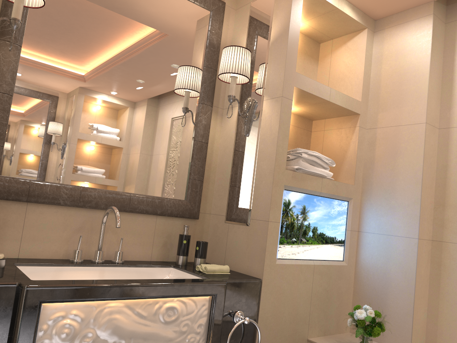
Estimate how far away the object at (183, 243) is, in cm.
210.1
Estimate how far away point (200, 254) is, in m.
2.053
